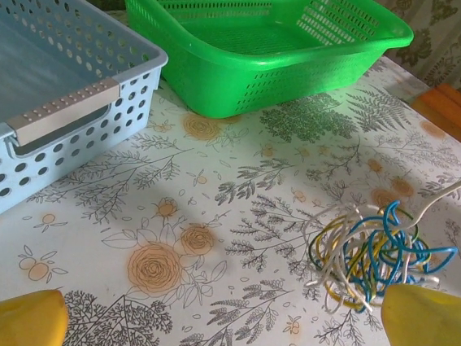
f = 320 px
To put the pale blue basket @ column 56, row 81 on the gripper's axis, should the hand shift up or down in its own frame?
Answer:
up
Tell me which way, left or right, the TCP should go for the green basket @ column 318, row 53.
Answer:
right
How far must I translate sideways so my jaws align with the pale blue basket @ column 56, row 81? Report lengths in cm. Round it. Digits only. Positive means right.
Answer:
-17
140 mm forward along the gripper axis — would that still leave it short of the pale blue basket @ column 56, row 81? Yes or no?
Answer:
yes
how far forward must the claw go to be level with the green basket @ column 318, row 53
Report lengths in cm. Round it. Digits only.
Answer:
27
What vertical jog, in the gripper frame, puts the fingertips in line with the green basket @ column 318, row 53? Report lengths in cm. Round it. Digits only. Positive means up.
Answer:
6
